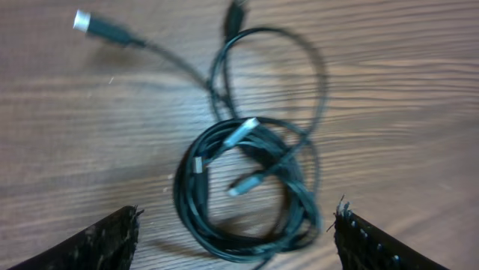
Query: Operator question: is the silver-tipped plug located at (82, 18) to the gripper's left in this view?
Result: Yes.
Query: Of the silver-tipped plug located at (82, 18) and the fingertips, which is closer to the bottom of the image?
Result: The fingertips.
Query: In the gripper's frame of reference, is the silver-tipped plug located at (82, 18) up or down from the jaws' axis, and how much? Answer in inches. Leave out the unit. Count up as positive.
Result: 2.8
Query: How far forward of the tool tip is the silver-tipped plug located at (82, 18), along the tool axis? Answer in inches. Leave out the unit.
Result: 3.4
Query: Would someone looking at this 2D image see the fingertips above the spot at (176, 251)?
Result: Yes.
